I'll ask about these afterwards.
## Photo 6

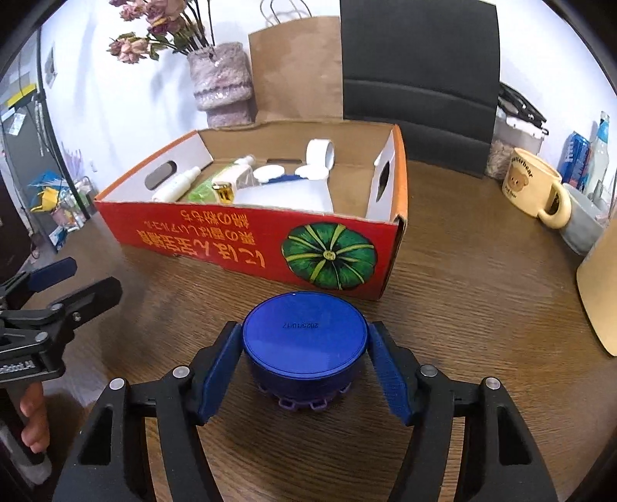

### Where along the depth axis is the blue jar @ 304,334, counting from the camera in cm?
11.3

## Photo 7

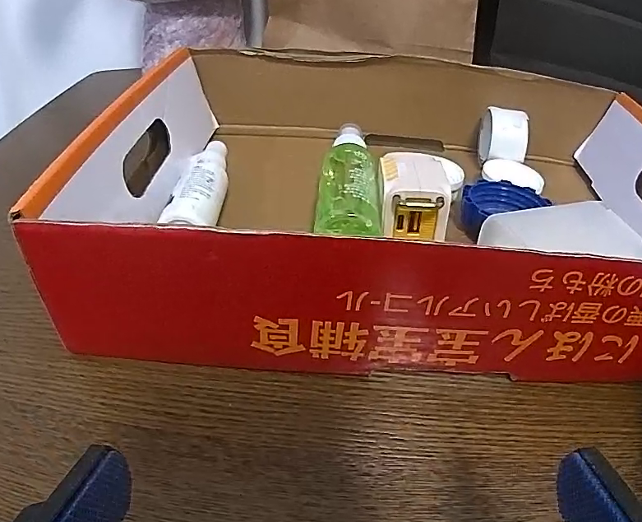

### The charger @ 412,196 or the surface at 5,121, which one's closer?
charger @ 412,196

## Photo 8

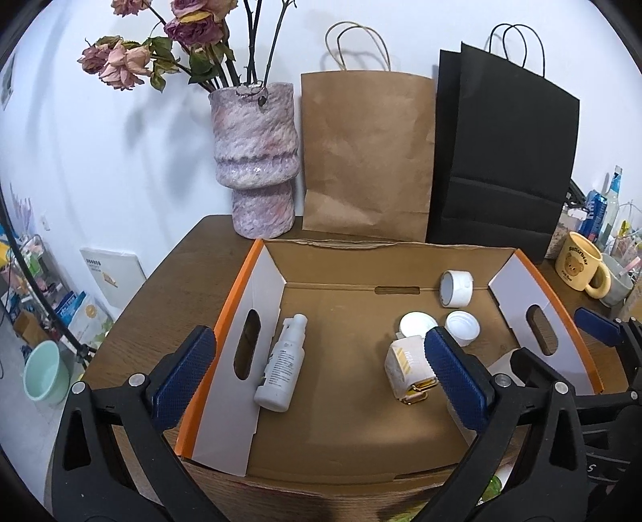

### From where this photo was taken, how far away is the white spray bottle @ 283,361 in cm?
18.6

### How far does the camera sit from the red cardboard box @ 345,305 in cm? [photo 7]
16.8

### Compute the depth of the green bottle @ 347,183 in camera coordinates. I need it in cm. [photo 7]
25.1

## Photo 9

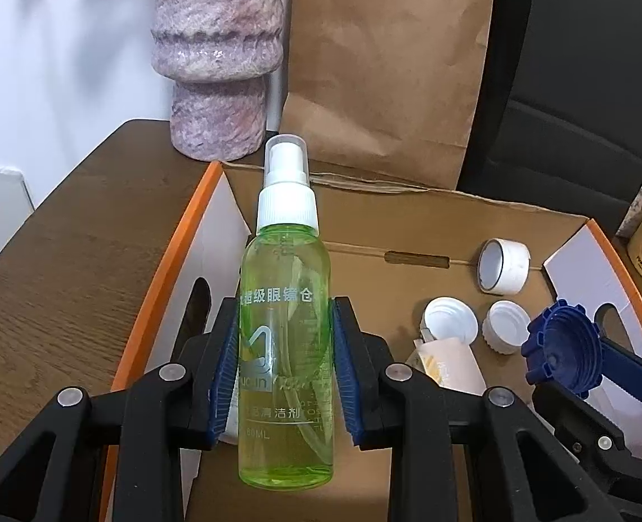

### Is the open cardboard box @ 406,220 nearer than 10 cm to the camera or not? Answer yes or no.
no

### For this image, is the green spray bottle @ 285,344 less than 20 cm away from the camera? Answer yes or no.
yes

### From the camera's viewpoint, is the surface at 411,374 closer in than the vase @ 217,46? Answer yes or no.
yes

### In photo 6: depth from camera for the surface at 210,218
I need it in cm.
14.7

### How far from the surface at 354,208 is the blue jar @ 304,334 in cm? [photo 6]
16.4

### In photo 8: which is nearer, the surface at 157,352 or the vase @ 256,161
surface at 157,352

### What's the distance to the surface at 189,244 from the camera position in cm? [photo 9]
16.9

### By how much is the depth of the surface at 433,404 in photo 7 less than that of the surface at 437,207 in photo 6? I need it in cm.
5.3

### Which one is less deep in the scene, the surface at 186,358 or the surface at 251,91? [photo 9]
surface at 186,358

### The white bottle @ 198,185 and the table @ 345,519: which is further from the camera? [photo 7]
white bottle

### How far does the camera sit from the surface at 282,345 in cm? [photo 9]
9.9

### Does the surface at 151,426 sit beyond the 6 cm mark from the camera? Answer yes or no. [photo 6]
yes

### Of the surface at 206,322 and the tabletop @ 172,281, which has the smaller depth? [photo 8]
surface at 206,322

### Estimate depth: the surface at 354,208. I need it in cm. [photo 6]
23.9

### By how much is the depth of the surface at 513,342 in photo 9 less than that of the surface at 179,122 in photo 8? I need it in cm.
17.4

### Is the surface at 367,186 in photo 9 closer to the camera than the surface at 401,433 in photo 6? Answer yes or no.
no

